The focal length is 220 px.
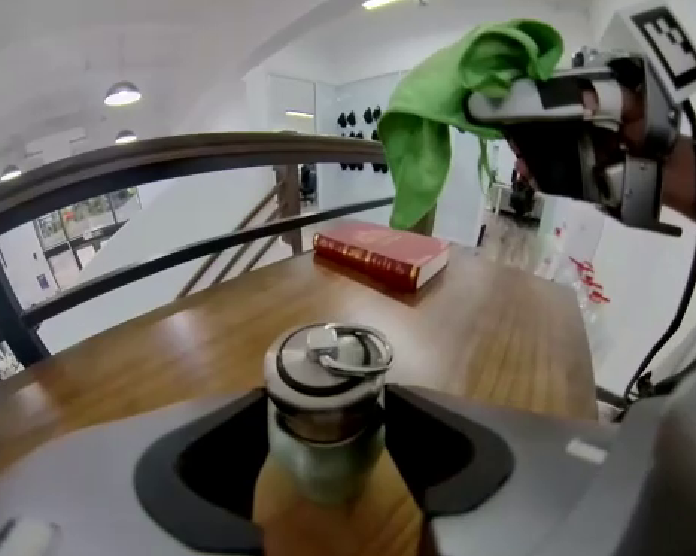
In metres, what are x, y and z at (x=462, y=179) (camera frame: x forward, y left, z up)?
(2.761, -1.577, 1.324)

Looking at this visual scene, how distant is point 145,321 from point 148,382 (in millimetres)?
143

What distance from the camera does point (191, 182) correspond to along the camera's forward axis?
1.508 metres

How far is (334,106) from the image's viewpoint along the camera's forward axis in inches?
133.60

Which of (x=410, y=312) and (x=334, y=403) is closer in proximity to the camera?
(x=334, y=403)

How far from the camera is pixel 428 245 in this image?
0.462 meters

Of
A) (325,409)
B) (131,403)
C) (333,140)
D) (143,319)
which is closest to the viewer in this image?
(325,409)

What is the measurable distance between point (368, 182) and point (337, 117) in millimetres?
1387

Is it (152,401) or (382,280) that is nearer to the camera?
(152,401)

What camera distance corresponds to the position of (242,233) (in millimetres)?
497

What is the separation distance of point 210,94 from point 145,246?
2975mm

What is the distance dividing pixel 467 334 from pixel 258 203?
82.54 inches

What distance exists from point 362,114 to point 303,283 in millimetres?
3874

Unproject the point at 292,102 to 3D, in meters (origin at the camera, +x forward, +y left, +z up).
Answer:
(2.907, 0.802, 2.799)

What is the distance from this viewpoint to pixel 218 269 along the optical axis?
1.793 metres

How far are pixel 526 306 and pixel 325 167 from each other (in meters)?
4.090

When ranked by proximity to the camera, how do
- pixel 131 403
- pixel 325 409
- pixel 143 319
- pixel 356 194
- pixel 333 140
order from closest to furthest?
pixel 325 409
pixel 131 403
pixel 143 319
pixel 333 140
pixel 356 194

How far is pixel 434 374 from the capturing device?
0.232 metres

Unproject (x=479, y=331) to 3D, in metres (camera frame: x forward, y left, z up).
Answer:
(0.295, -0.188, -0.076)

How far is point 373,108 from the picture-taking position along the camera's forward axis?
3023 millimetres

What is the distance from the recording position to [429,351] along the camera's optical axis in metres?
0.264

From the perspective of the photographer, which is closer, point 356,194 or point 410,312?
point 410,312

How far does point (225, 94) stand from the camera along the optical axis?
2.377m
